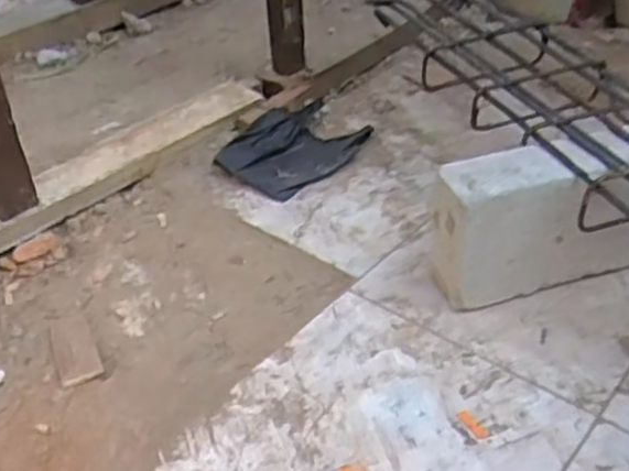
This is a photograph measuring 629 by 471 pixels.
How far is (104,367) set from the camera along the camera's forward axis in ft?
3.442

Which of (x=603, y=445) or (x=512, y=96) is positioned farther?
(x=512, y=96)

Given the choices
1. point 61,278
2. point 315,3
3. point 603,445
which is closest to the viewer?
point 603,445

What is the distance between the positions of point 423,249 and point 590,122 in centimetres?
32.4

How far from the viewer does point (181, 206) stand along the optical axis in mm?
1359

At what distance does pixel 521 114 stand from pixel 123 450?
76.6 centimetres

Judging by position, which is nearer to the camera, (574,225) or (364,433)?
(364,433)

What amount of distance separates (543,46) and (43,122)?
1.024 meters

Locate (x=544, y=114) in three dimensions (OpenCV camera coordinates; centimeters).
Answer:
(35.7, -18.7, 118.3)

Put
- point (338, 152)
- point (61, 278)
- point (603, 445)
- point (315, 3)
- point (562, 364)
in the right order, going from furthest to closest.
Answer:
point (315, 3)
point (338, 152)
point (61, 278)
point (562, 364)
point (603, 445)

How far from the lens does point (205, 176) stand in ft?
4.684

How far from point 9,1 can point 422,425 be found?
6.063ft

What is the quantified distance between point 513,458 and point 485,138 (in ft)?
2.419

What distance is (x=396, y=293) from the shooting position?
1173 mm

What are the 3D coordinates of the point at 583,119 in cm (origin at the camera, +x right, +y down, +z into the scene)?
(40.7, -17.6, 115.1)

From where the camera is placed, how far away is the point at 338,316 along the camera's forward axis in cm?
112.9

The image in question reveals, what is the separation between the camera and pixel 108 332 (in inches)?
43.54

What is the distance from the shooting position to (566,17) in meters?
2.092

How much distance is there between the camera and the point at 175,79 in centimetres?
179.7

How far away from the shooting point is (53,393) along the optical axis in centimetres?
101.8

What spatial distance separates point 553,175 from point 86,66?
123.0 centimetres

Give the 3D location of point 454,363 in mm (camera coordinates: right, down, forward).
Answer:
(191, 175, 1047)
